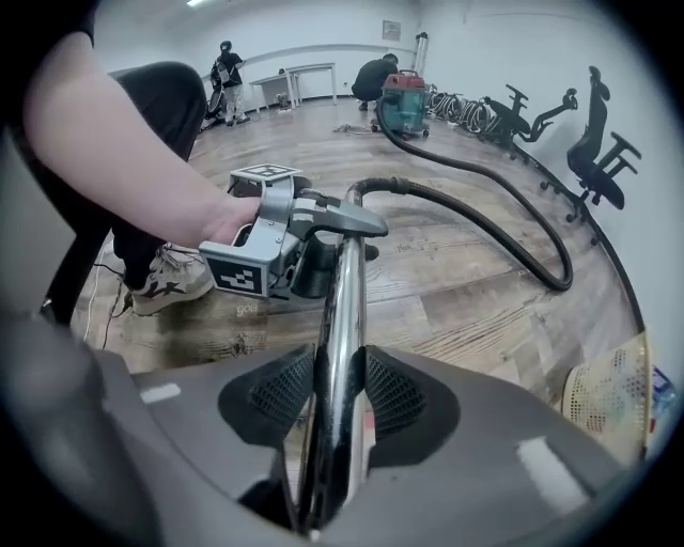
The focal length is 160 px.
Prompt: Determine whether the wand at (345,311) is positioned at a distance of less than 0.3 m from the camera. (yes/no)
Response: Yes

Prompt: How far does the camera sit from the hose at (482,219)?
Response: 0.370 m

Prompt: what is distance of the surface at (463,316) to the camera
Response: 0.285 m

Prompt: How far off is the hose at (482,219) from the wand at (345,311)?
Response: 0.493 m

Prompt: Need depth of the surface at (285,329) from the camera.
Response: 0.294 m

